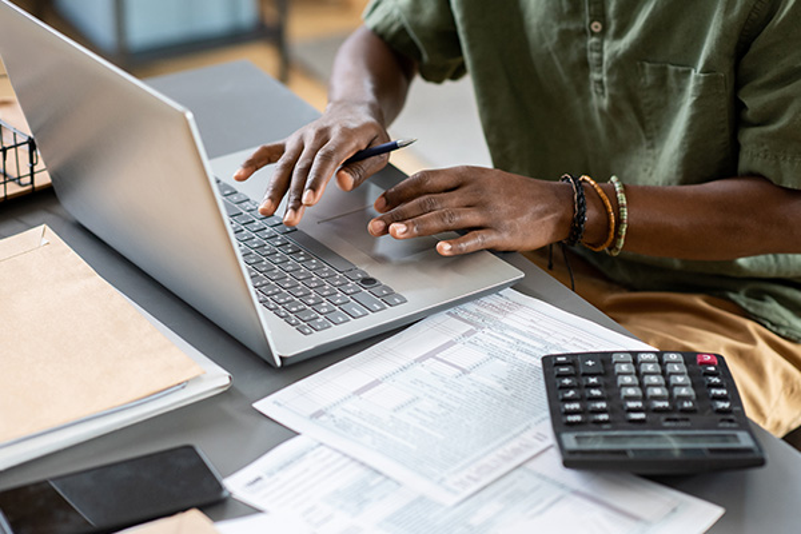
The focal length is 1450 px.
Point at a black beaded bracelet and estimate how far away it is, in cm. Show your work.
Pixel: (577, 211)
Endpoints: (574, 176), (576, 243)
Size in the image = sqrt((576 - 574)**2 + (243 - 176)**2) = 67 px
Real size ~ 6.1 cm
Distance from the camera = focal length * real size / size in the image = 1450 * 6.1 / 67 = 132.0 cm
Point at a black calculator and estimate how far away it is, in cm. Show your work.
Pixel: (649, 413)
Endpoints: (548, 397), (750, 431)
Size in the image = sqrt((750 - 548)**2 + (431 - 397)**2) = 205 px
Real size ~ 14.9 cm
Distance from the camera = focal length * real size / size in the image = 1450 * 14.9 / 205 = 105.4 cm
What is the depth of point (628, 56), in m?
1.464
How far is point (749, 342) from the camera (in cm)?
143.2
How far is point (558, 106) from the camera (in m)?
1.593
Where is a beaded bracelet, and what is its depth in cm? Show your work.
Pixel: (621, 216)
Endpoints: (616, 255), (620, 180)
Size in the image = sqrt((620 - 616)**2 + (255 - 180)**2) = 75 px
Real size ~ 6.9 cm
Distance from the camera = focal length * real size / size in the image = 1450 * 6.9 / 75 = 133.4 cm
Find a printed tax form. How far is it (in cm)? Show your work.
Pixel: (446, 394)
Endpoints: (297, 431), (644, 343)
Size in the image = sqrt((644 - 297)**2 + (431 - 343)**2) = 358 px
Real size ~ 27.2 cm
Distance from the camera = focal length * real size / size in the image = 1450 * 27.2 / 358 = 110.2 cm
